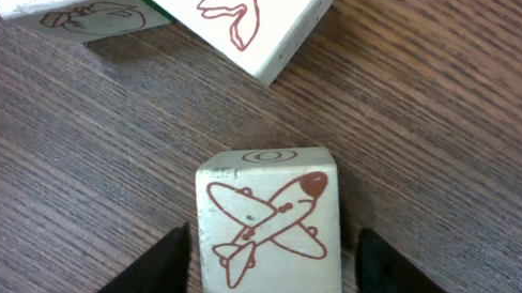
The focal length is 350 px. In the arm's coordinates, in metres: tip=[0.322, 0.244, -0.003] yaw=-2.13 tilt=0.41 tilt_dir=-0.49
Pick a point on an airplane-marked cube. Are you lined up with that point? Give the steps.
Airplane-marked cube: at (266, 188)
Where the gripper would land: (273, 244)
Error right in the image ~ -0.001 m
Error up in the image ~ 0.021 m
Image right, in the arm's axes = (cos(yaw), sin(yaw)) = (cos(-2.13), sin(-2.13)) = (-0.531, -0.848)
Image up, in the arm's axes = (-sin(yaw), cos(yaw)) = (0.848, -0.531)
Move = error right * image right + error up * image up = -0.001 * (-0.531, -0.848) + 0.021 * (0.848, -0.531) = (0.018, -0.010) m
Target = tip + move = (0.322, 0.244) + (0.018, -0.010) = (0.340, 0.234) m
Distance to move = sqrt(0.018**2 + (-0.010)**2) = 0.021 m
Lined up (within 0.02 m)? 0.021 >= 0.02, so no
